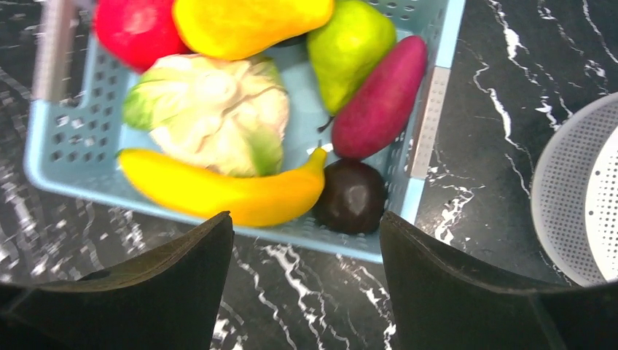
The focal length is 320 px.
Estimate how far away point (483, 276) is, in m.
0.075
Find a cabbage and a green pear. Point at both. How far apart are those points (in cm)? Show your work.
Cabbage: at (209, 103), depth: about 22.4 cm
Green pear: at (350, 44), depth: about 23.3 cm
Offset in the image plane: about 11.2 cm
Depth offset = 23.3 - 22.4 = 0.9 cm
Total distance = sqrt(offset in the image plane^2 + depth offset^2) = sqrt(11.2^2 + 0.9^2) = 11.2 cm
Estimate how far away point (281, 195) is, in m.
0.225
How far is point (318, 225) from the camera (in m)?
0.270
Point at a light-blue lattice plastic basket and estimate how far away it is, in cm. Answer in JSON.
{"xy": [78, 135], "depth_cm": 27.1}
